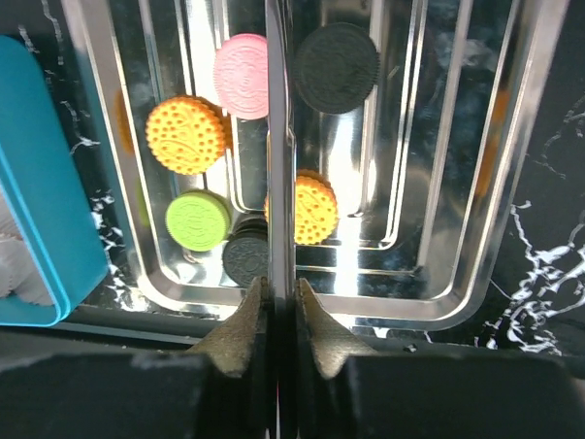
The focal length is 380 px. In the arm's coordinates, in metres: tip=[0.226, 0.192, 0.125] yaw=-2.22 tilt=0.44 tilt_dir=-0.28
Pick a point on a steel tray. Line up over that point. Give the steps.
Steel tray: pixel (430, 146)
Spot straight below the gripper: (312, 196)
Error right in the picture: about 0.068 m
Error up in the picture: about 0.031 m
Picture right, in the arm's axes = (cos(yaw), sin(yaw)) = (cos(-2.22), sin(-2.22)) = (-0.605, -0.797)
Picture up, in the arm's axes = (-sin(yaw), cos(yaw)) = (0.797, -0.605)
Move = error right * picture right + error up * picture up = 0.068 * (-0.605, -0.797) + 0.031 * (0.797, -0.605) = (-0.016, -0.073) m
Goal = tip + move = (0.226, 0.192) + (-0.016, -0.073) = (0.210, 0.119) m
Length of the move = sqrt((-0.016)^2 + (-0.073)^2) = 0.075 m
Lined up to begin with (within 0.02 m)? 0.075 >= 0.02, so no
